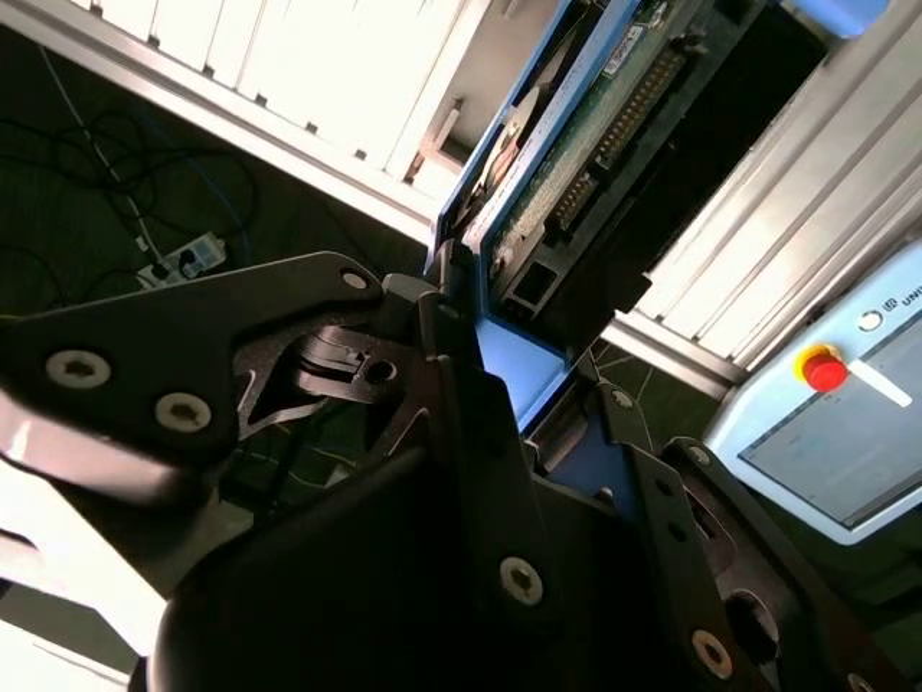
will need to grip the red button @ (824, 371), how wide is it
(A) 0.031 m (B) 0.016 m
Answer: A
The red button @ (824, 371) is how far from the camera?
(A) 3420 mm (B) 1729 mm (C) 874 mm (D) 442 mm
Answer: D
